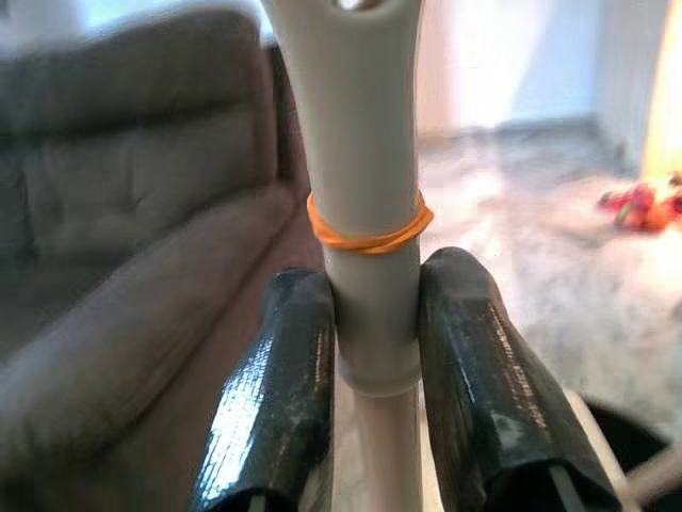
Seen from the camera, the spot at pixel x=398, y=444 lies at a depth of 0.119 m.
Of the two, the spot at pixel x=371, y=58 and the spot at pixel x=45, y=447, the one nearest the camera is the spot at pixel x=371, y=58.
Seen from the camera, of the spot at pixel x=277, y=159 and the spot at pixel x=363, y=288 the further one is the spot at pixel x=277, y=159.
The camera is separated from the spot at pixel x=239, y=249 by 0.843 m.
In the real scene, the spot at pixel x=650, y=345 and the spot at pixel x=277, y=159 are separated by 1.032 m, point to point.
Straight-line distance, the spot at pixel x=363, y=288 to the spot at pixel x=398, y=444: 0.057 m.
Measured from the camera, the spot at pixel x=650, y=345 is 1.092 m away.
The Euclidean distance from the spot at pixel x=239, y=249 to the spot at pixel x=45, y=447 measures 0.448 m.
